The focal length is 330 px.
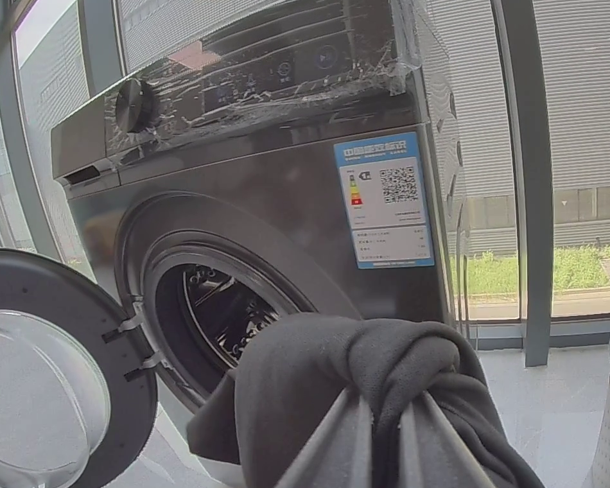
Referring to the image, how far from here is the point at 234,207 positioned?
33.6cm

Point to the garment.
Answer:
(323, 372)

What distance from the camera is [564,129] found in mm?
596

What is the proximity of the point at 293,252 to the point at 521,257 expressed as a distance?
0.694 m

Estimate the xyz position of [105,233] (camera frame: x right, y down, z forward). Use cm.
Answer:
(-30.7, -1.1, 49.0)

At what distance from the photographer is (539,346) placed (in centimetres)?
74.2

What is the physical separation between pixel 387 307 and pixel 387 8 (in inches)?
9.77

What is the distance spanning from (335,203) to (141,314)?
0.427 metres

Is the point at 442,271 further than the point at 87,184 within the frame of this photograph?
No

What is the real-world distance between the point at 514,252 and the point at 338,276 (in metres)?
0.713

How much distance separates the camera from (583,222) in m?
0.660

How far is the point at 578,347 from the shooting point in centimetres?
75.3

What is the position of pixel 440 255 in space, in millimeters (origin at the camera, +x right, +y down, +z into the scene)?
(109, 11, 257)

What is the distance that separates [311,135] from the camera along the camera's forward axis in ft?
0.860

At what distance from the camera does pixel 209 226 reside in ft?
1.223

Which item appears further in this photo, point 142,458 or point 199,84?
point 142,458

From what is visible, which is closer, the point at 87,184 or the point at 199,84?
the point at 199,84

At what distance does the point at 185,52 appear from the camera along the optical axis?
29.9 cm
